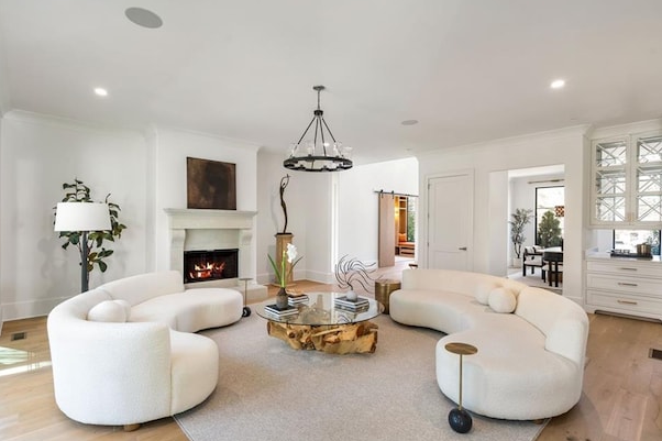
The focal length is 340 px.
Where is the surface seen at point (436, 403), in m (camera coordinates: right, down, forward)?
(0.81, 1.40, 2.63)

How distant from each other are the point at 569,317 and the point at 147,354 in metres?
3.04

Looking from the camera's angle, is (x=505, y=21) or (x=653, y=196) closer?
(x=505, y=21)

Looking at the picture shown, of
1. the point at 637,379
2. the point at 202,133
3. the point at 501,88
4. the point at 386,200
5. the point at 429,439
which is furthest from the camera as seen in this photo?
the point at 386,200

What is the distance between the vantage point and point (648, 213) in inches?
199

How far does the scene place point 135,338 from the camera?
7.42ft

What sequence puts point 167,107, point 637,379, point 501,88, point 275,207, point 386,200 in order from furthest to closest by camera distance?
1. point 386,200
2. point 275,207
3. point 167,107
4. point 501,88
5. point 637,379

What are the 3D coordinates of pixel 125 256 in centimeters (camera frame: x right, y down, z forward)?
(-338, 60, 569)

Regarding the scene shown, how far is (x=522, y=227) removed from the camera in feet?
32.3

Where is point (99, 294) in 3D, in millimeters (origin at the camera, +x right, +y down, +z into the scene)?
(-2204, 703, 3289)

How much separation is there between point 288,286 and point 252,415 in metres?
4.94

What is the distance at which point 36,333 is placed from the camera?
13.9ft

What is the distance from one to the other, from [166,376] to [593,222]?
20.3 ft

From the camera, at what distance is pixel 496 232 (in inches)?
254

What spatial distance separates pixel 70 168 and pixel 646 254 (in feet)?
28.8

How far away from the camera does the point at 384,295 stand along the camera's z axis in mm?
5134

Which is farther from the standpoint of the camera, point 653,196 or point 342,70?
point 653,196

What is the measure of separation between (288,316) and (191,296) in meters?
1.60

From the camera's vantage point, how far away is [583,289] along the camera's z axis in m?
5.32

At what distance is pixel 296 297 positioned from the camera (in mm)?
4178

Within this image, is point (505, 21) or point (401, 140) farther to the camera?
point (401, 140)

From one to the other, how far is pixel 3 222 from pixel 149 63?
11.4ft

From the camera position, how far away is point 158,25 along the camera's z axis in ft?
8.59
